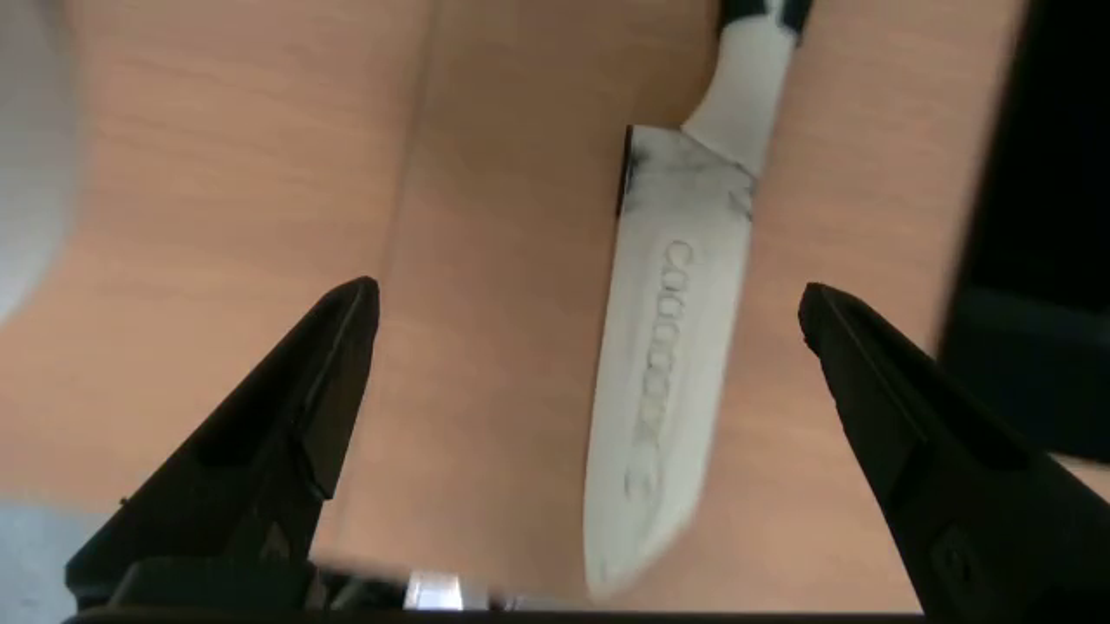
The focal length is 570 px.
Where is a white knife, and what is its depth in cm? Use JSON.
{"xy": [668, 382], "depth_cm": 18.9}
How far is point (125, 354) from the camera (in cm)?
20.3
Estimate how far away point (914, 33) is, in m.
0.20
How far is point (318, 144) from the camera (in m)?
0.20
